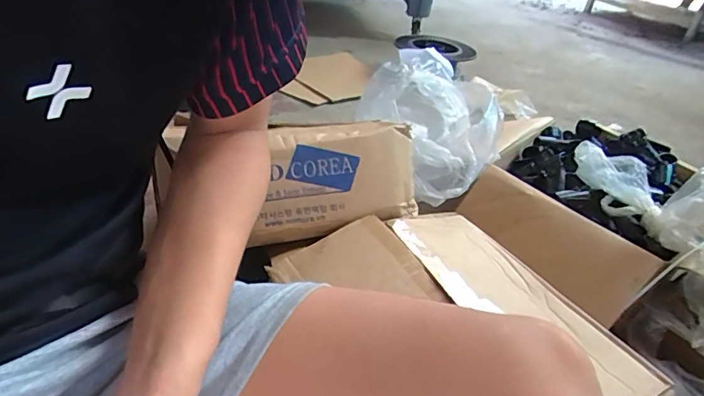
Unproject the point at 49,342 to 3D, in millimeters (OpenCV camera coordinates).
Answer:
(-191, 91, 294)

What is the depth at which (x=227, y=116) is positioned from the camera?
352 mm

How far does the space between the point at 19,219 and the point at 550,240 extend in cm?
60.9

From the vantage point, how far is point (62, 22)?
0.674ft

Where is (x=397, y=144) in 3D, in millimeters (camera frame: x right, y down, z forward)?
(56, -66, 596)

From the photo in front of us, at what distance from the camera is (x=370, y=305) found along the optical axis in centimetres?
35.6

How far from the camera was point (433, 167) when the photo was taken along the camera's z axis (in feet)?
2.468

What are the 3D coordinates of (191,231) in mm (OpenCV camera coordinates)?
(-114, 24, 337)

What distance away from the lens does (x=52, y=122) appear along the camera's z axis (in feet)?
0.743

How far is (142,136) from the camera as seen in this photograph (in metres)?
0.264

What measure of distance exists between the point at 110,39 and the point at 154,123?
0.177 feet

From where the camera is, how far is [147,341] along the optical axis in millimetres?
293

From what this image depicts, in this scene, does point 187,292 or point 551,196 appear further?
point 551,196

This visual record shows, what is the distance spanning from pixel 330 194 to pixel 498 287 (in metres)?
0.220

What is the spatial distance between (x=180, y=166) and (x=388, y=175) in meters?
0.278

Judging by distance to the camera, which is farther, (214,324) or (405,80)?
(405,80)

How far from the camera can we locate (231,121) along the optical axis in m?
0.359

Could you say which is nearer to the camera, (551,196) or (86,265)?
(86,265)

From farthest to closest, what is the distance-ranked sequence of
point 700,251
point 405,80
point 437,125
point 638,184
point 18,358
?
1. point 437,125
2. point 405,80
3. point 638,184
4. point 700,251
5. point 18,358

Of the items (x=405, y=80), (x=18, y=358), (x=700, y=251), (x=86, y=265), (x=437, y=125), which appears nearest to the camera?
(x=18, y=358)

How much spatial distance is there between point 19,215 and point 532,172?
733mm

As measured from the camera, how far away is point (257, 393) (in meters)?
0.333

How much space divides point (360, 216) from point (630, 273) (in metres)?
0.335
